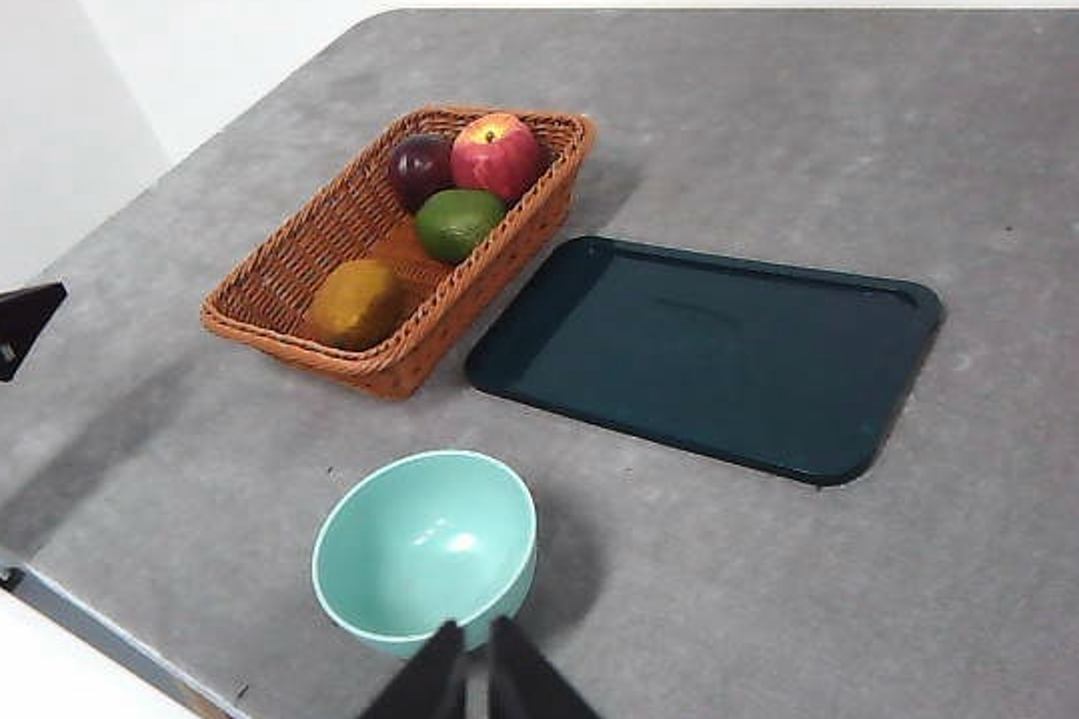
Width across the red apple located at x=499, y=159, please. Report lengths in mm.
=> About 70 millimeters.
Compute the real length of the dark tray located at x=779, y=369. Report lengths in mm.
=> About 266 millimeters.
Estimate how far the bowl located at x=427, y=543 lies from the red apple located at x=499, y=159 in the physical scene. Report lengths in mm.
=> About 316 millimeters.
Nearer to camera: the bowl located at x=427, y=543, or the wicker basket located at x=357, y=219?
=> The bowl.
